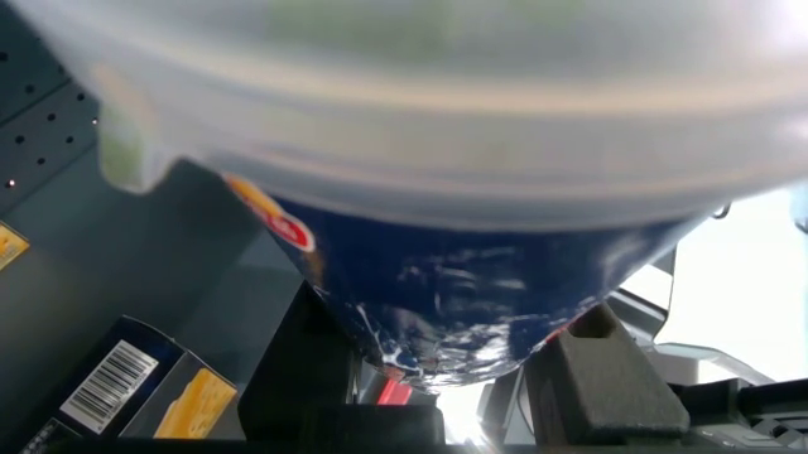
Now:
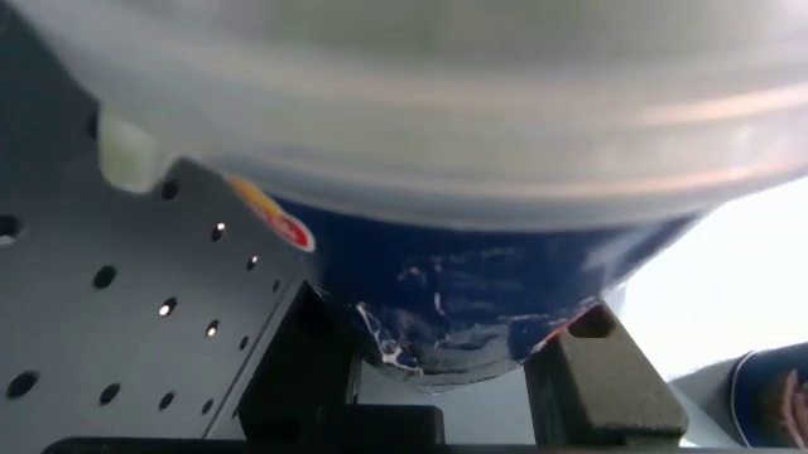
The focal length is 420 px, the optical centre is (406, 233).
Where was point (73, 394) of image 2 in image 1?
out of view
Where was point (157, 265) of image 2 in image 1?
out of view
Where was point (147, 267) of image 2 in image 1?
out of view
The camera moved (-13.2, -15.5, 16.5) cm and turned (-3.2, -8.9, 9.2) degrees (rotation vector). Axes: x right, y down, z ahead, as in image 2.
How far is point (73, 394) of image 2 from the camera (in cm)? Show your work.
Same point in image 1: out of view, so can't triangulate
Depth: about 9.8 cm
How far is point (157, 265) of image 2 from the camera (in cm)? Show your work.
Same point in image 1: out of view, so can't triangulate
Depth: about 10.8 cm
